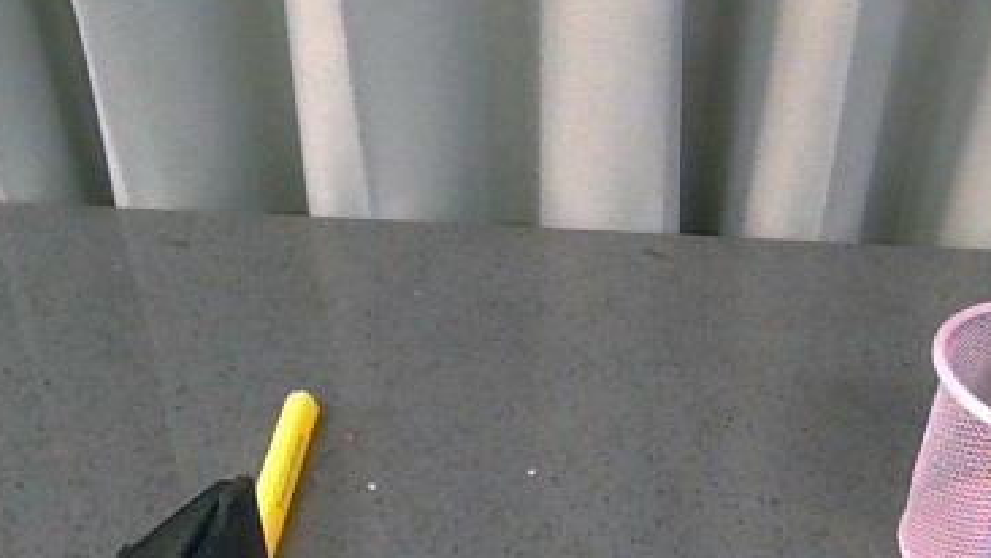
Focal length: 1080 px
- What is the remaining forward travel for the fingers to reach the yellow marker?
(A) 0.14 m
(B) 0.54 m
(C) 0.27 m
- (C)
